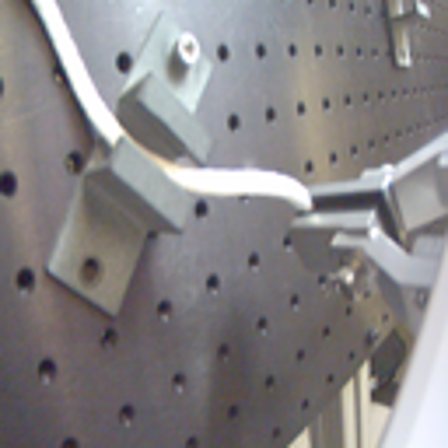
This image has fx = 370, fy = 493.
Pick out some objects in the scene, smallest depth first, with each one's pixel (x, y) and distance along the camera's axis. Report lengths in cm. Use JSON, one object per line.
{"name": "metal clamp", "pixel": [124, 194], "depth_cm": 11.4}
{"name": "gray bracket", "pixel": [120, 197], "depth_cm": 12.0}
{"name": "gray bracket", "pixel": [169, 75], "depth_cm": 14.3}
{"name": "silver screw", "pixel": [187, 50], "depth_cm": 14.7}
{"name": "gray bracket", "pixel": [400, 19], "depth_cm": 27.0}

